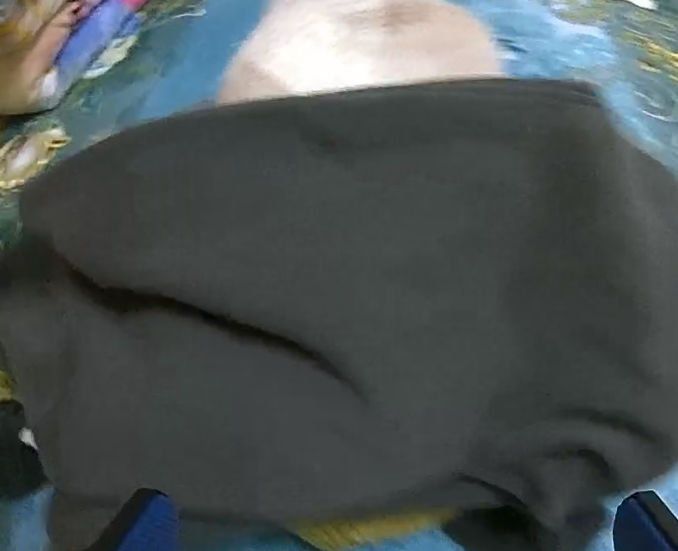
Prompt: Which one is more distant from the lens: the spot at pixel (171, 495) or the spot at pixel (163, 35)?
Response: the spot at pixel (163, 35)

Prompt: Which is nearer to the camera, would you say: the spot at pixel (190, 22) or the spot at pixel (263, 349)?
Response: the spot at pixel (263, 349)

Prompt: Please give distance of the spot at pixel (316, 198) from the spot at pixel (190, 22). [cm]
Response: around 59.8 cm

Prompt: Camera distance of the spot at pixel (76, 260)? [cm]
Response: around 20.7 cm

